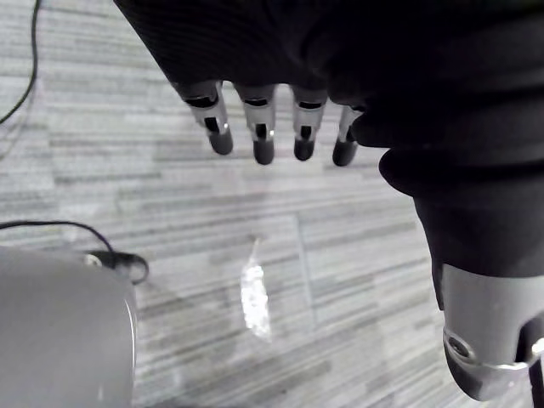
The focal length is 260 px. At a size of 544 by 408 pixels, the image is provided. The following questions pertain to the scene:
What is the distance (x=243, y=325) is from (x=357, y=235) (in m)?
0.412

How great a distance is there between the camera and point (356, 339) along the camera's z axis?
2.352ft

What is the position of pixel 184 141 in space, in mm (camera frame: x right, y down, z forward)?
(-219, -164, 598)

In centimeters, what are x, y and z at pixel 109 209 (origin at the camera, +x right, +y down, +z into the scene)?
(-33.7, -0.5, 51.1)

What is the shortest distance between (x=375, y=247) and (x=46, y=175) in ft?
2.674

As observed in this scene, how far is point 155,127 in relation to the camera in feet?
1.882

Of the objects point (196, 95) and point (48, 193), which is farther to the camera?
point (48, 193)

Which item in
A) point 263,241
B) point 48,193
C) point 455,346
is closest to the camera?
point 455,346

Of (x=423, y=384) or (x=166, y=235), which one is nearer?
(x=166, y=235)

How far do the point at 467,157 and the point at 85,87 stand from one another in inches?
27.05

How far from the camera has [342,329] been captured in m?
0.699

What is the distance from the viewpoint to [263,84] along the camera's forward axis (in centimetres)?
8.3

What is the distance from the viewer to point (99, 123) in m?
0.526

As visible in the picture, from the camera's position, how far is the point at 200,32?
5.9 cm

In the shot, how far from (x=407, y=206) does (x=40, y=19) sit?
3.495 ft

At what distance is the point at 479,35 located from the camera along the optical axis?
0.119ft

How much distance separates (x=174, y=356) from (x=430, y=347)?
0.786 meters

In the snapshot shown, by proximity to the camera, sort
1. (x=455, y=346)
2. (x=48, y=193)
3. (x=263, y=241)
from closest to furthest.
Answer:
(x=455, y=346)
(x=48, y=193)
(x=263, y=241)

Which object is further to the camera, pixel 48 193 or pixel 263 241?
pixel 263 241

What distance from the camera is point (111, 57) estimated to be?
1.820 ft

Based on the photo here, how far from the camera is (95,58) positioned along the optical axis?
1.774 ft

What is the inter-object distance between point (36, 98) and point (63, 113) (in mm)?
49

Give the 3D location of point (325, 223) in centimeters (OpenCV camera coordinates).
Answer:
(12.9, 3.1, 73.1)
